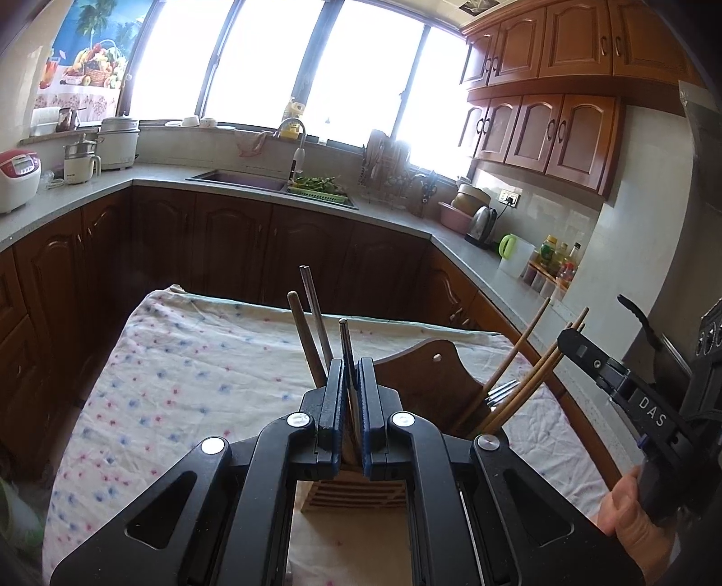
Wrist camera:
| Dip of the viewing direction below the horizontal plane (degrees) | 29 |
